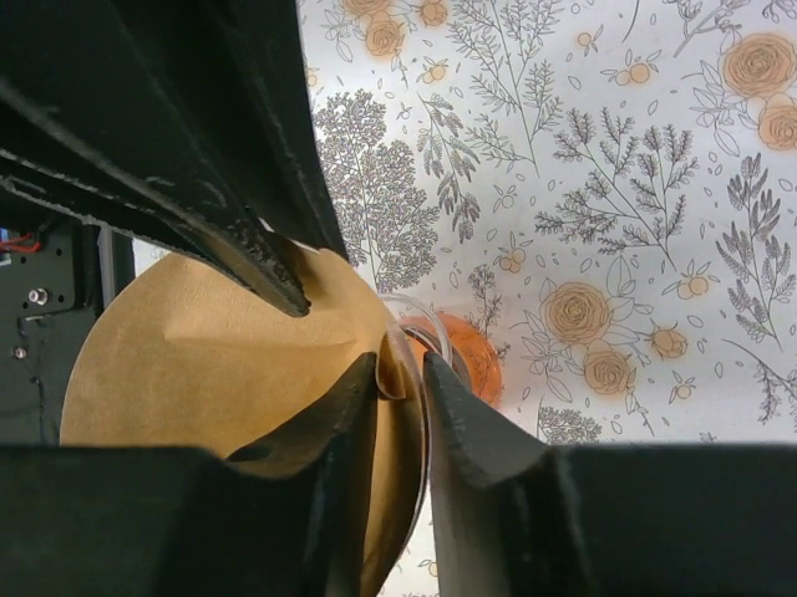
- Robot, how far are your fingertips from the thin light-brown paper coffee filter in inches? Digits only.
= 2.7
